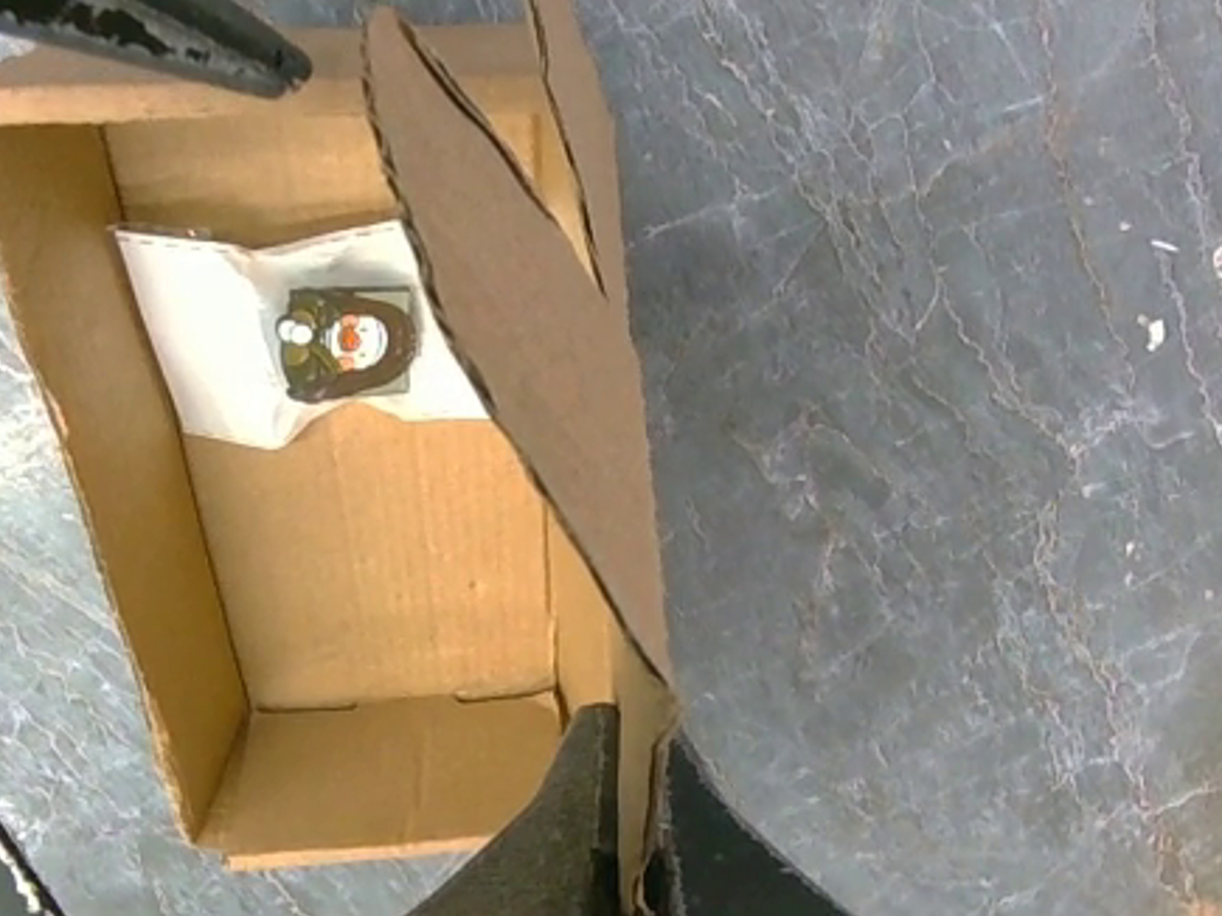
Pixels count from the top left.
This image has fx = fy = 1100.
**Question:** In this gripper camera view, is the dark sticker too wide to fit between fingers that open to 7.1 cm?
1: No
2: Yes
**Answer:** 1

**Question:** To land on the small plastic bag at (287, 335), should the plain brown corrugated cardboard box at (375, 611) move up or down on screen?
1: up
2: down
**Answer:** 1

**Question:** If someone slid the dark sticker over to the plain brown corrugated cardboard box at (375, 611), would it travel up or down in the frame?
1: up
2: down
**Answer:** 2

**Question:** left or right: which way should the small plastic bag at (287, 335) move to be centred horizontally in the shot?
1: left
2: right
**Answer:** 2

